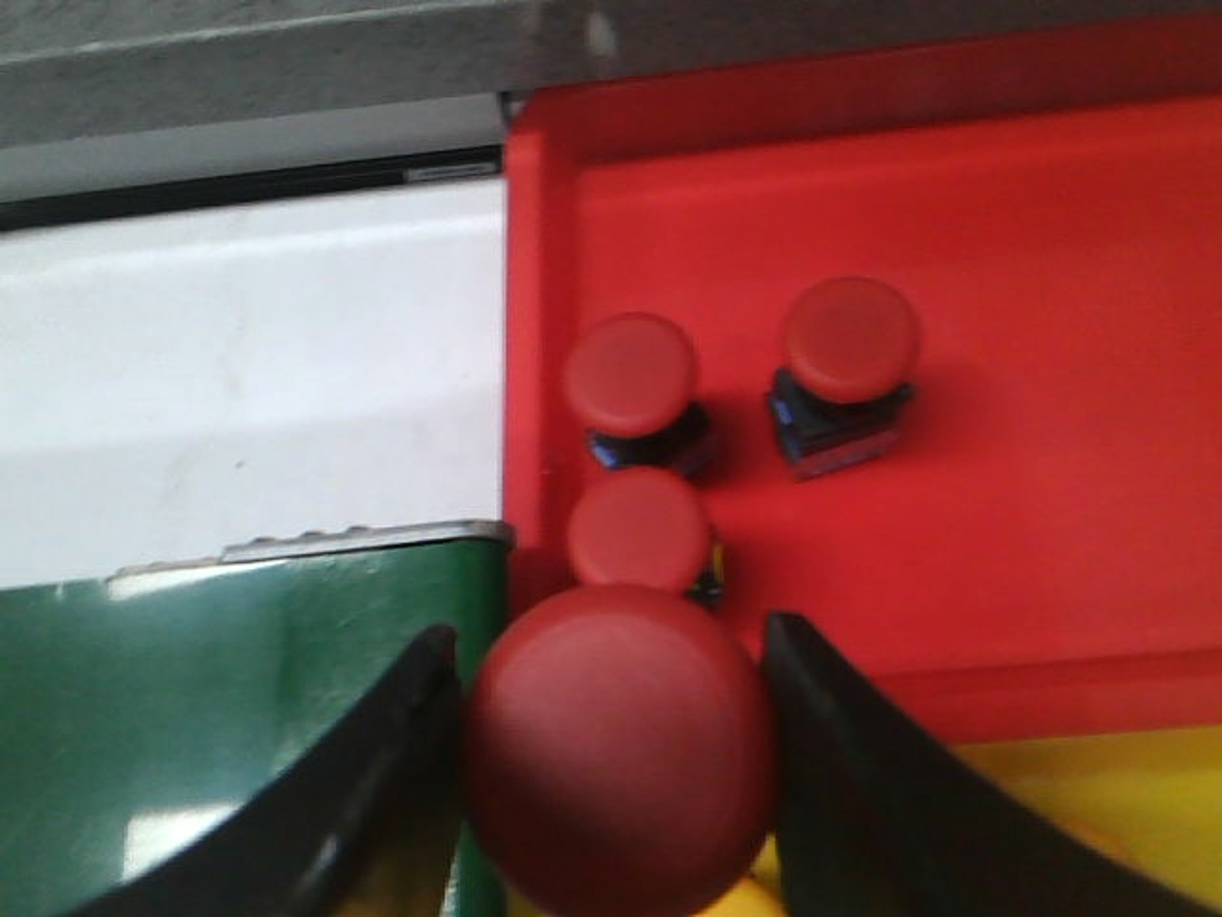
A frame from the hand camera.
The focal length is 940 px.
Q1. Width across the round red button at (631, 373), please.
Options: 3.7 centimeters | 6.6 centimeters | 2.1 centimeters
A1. 3.7 centimeters

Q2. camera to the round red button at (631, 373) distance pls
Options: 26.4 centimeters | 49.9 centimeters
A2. 26.4 centimeters

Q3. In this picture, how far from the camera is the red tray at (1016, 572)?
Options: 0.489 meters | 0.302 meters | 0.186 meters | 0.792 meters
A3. 0.302 meters

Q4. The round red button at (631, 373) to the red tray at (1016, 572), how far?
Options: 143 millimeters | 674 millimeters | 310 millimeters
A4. 143 millimeters

